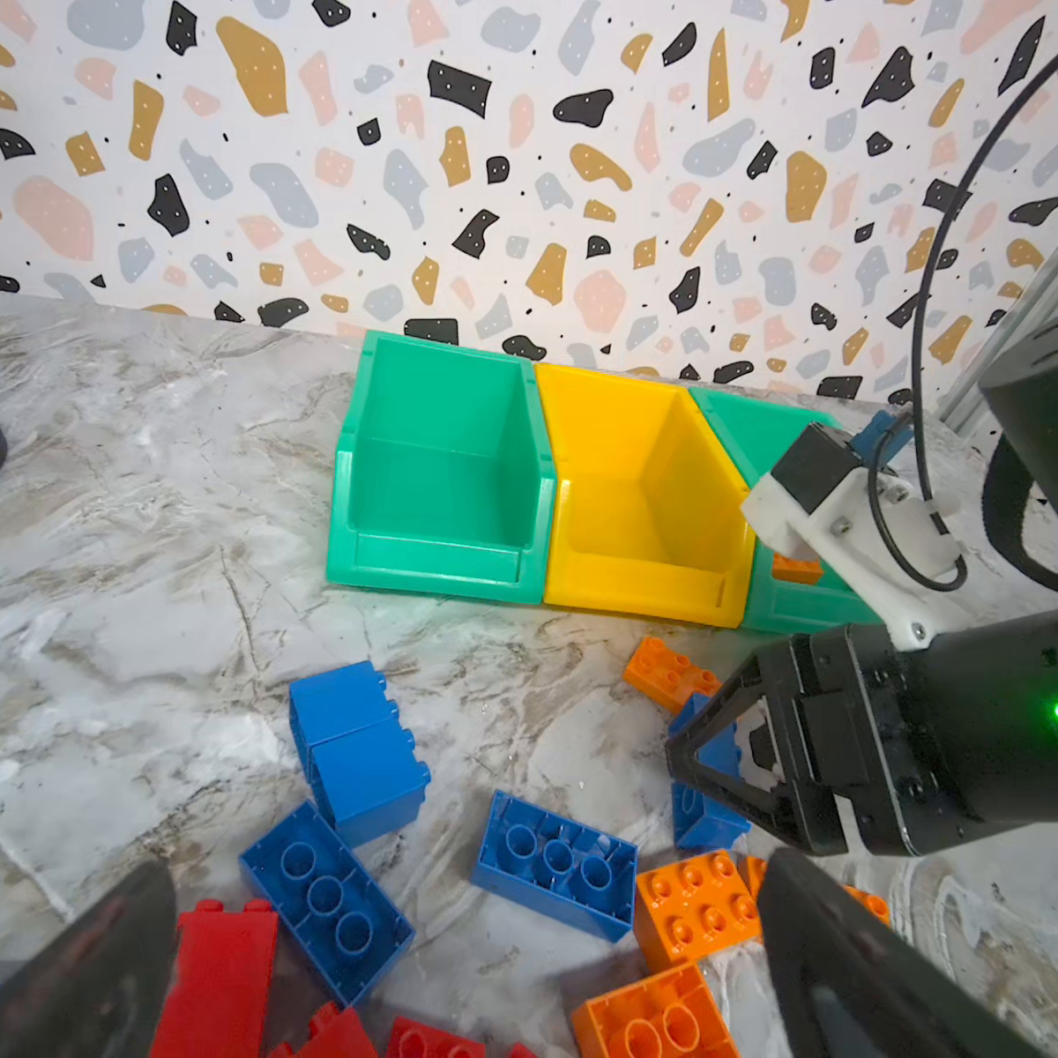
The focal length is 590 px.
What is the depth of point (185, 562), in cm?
32.9
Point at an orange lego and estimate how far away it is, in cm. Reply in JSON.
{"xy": [696, 912], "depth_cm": 23.7}
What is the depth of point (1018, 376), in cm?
13.5
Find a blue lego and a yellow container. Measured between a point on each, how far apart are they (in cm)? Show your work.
Blue lego: pixel (549, 861), depth ≈ 24.8 cm
Yellow container: pixel (655, 446), depth ≈ 46.3 cm
Difference across the image ≈ 22.8 cm
Depth difference = 46.3 - 24.8 = 21.5 cm
Total distance = √(difference across the image² + depth difference²) = √(22.8² + 21.5²) = 31.3 cm
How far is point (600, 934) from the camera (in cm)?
23.5
